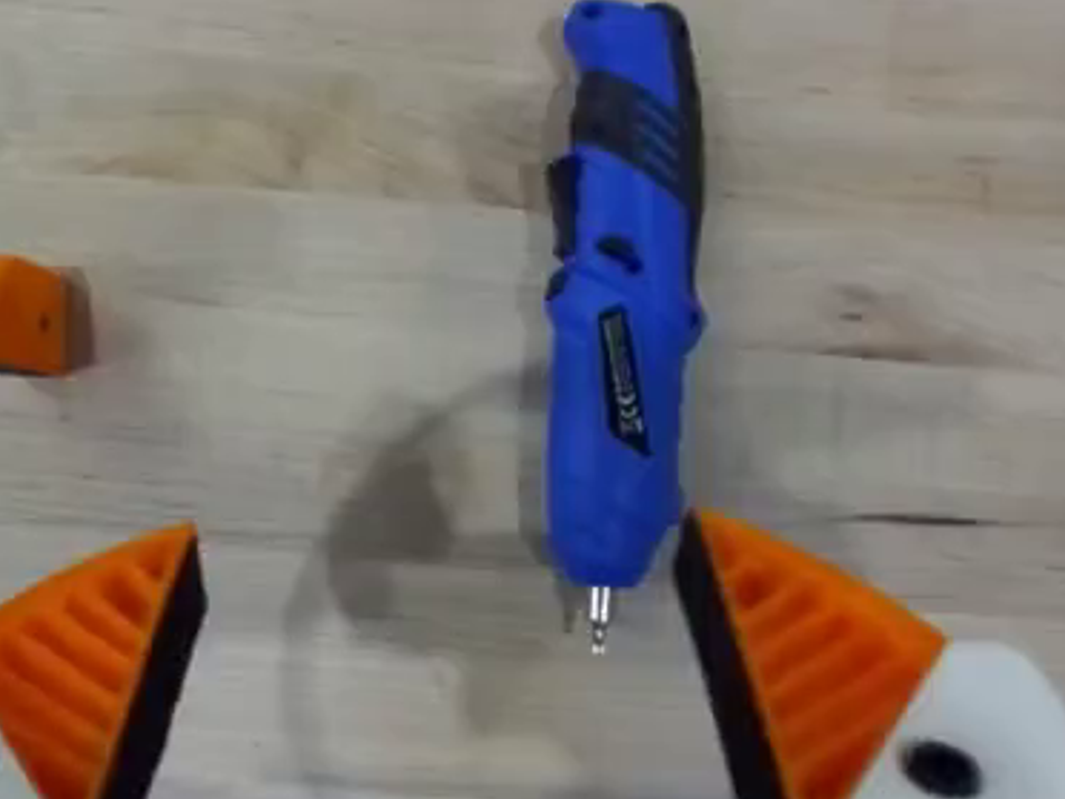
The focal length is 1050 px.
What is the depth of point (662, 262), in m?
0.357
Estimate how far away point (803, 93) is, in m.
0.391
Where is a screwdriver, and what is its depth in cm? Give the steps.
Location: (622, 307)
Opposite edges: (551, 325), (702, 325)
Apparent span = 702 - 551 = 151 px
Actual span ≈ 5.3 cm
Depth = focal length * actual span / apparent span = 1050 * 5.3 / 151 = 36.9 cm
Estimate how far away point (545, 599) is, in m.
0.401
